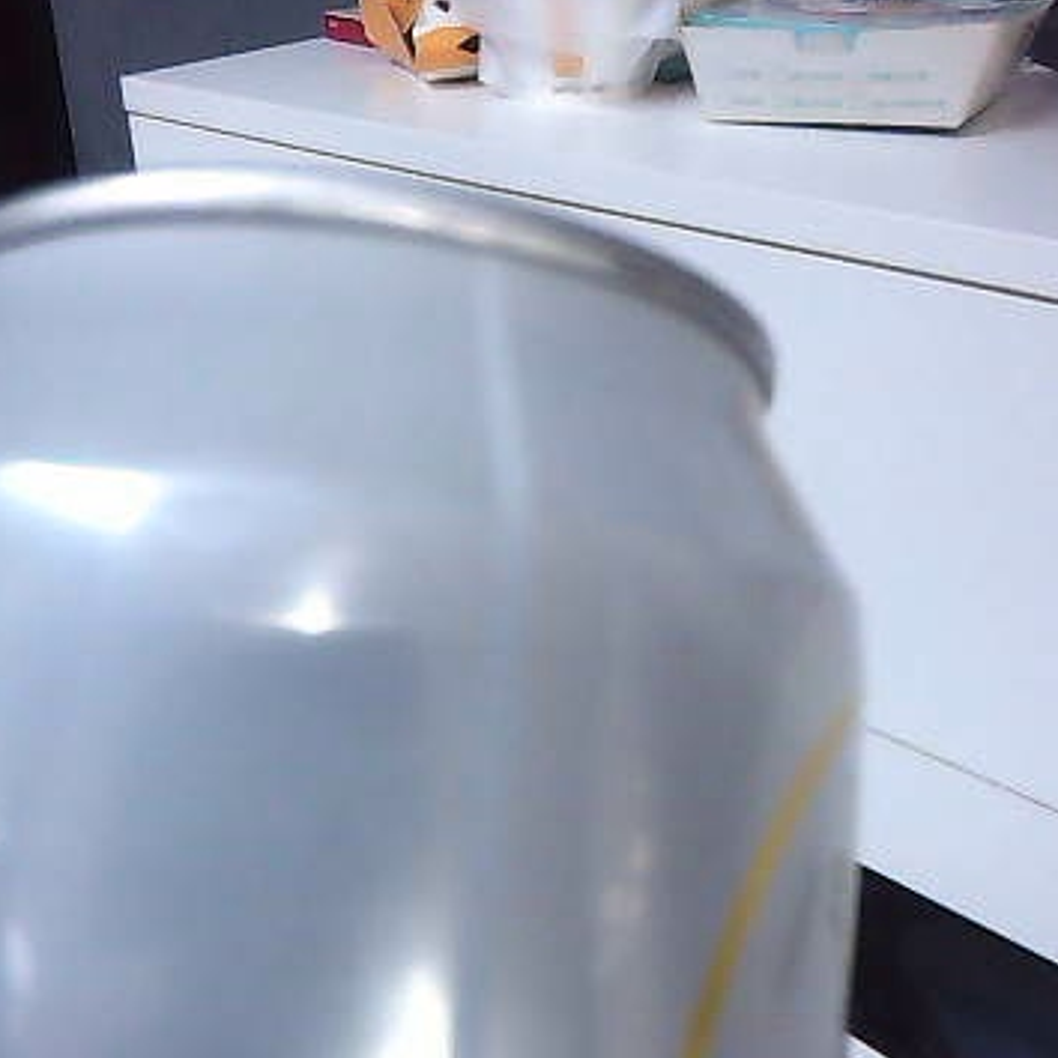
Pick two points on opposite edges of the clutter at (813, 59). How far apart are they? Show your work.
True span ≈ 12.8 cm
Opposite edges: (691, 59), (1017, 59)
Span in pixels = 1017 - 691 = 326 px
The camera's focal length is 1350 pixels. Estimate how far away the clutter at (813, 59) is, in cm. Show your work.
Distance = focal length × true span / span in pixels = 1350 × 12.8 / 326 = 53.0 cm
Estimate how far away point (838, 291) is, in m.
0.49
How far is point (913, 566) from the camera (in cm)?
51.7
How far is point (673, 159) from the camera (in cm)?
54.6
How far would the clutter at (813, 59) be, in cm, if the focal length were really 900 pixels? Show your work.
Distance = focal length × true span / span in pixels = 900 × 12.8 / 326 = 35.3 cm
